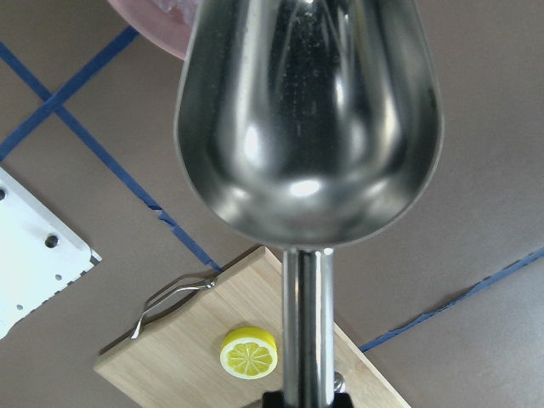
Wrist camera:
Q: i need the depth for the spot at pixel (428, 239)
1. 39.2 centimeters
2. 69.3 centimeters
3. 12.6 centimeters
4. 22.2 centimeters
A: 1
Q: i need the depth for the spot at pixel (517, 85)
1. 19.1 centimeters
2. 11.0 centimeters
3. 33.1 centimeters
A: 3
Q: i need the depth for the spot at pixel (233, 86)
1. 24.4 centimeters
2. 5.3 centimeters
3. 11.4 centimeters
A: 3
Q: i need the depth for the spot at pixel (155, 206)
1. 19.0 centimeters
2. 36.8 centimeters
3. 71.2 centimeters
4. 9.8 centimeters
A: 2
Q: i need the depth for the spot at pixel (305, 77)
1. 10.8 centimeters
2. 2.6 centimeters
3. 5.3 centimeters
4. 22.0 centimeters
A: 1
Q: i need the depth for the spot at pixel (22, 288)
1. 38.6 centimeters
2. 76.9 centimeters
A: 1
